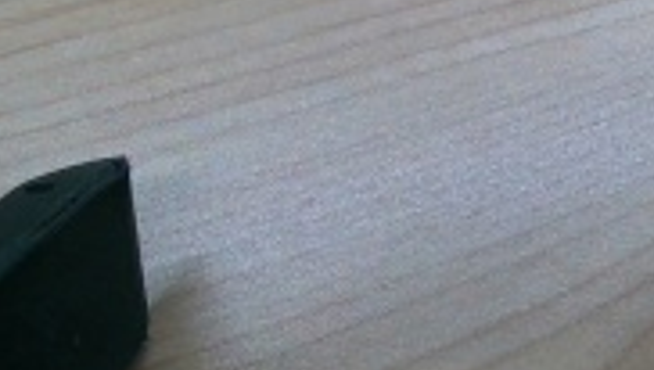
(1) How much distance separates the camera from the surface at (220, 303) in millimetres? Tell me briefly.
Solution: 103 mm from the camera.
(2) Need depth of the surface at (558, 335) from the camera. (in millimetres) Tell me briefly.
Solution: I'd estimate 98 mm.
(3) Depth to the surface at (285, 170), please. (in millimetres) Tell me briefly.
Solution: Somewhere near 110 mm.
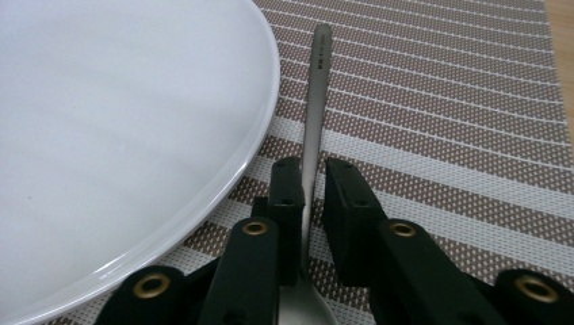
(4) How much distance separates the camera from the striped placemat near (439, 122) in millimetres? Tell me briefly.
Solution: 136 mm from the camera.
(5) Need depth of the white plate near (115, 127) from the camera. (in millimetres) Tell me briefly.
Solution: I'd estimate 129 mm.
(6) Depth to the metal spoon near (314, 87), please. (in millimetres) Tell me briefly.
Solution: Somewhere near 145 mm.
